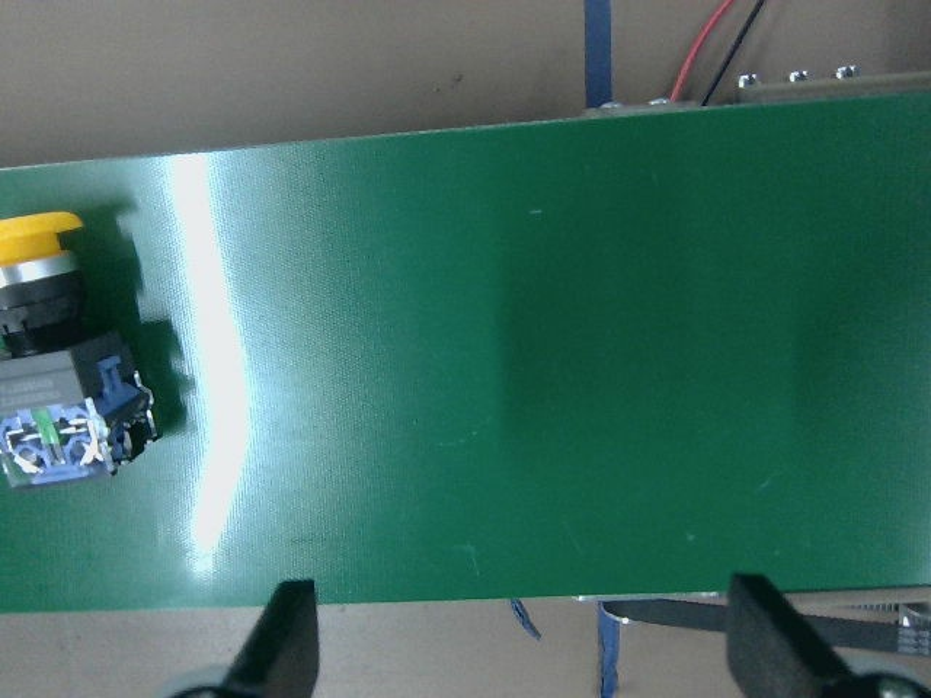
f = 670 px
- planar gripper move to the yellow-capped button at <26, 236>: 14 centimetres left, 9 centimetres up
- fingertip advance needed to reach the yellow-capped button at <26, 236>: 4 centimetres
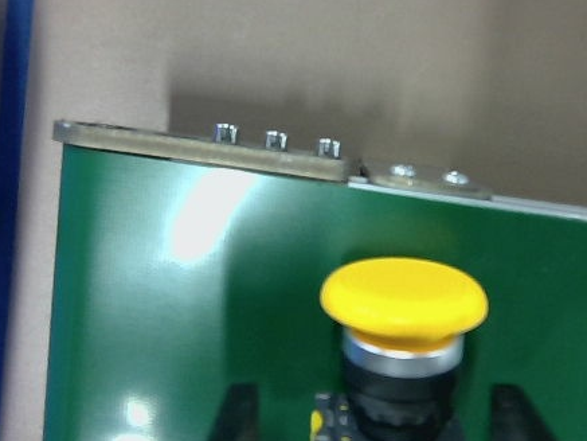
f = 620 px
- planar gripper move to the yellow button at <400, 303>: 1 centimetre right, 3 centimetres up
